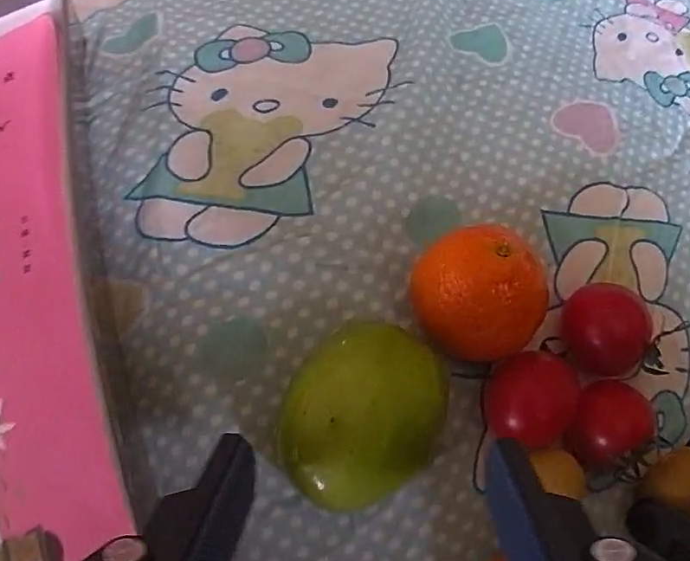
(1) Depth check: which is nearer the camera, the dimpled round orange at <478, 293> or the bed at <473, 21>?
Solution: the dimpled round orange
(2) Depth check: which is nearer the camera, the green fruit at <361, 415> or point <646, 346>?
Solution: the green fruit at <361, 415>
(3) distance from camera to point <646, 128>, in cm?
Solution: approximately 21.3 centimeters
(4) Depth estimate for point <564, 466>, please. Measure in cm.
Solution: approximately 14.1 centimeters
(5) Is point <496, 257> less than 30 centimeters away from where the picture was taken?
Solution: yes
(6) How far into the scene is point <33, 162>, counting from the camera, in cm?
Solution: approximately 17.7 centimeters
